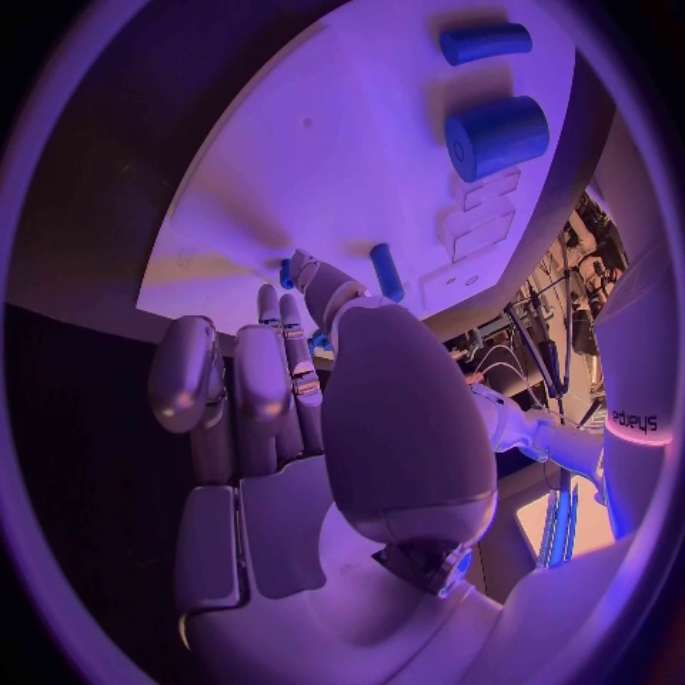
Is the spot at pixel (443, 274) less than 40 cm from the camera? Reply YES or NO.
YES

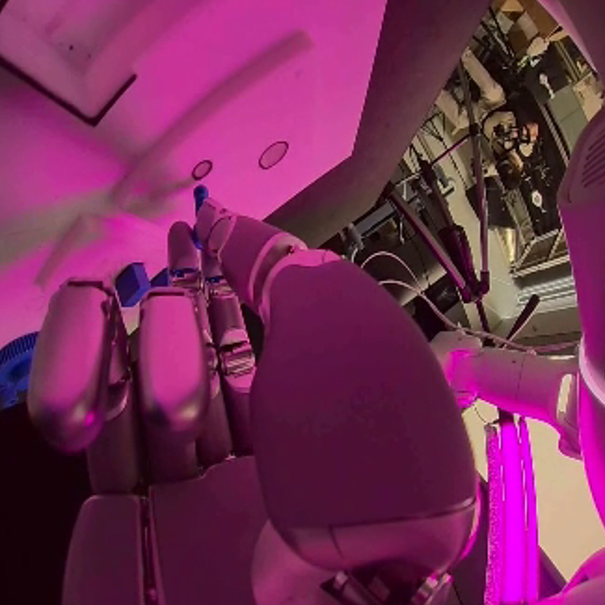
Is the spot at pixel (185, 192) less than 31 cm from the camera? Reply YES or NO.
YES

